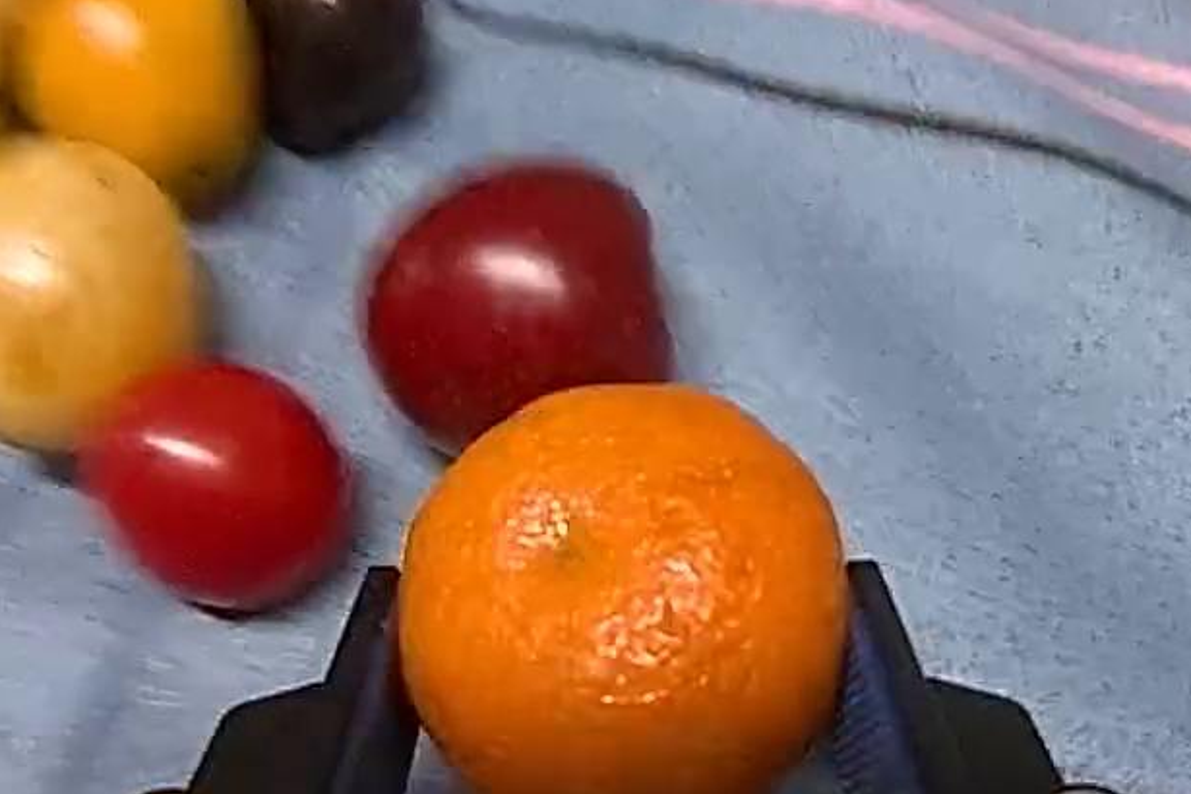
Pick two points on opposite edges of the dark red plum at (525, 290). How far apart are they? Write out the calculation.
Physical size ≈ 3.5 cm
Edges: (364, 343), (651, 249)
Size in pixels = √((651 - 364)² + (343 - 249)²) = 302 px
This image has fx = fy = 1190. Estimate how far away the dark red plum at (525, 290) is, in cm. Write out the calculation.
Distance from the camera = focal length × physical size / size in pixels = 1190 × 3.5 / 302 = 13.8 cm
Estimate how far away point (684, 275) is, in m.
0.168
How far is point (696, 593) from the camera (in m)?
0.100
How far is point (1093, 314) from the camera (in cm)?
16.6
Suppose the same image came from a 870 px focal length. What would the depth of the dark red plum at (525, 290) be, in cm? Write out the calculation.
Distance from the camera = focal length × physical size / size in pixels = 870 × 3.5 / 302 = 10.1 cm
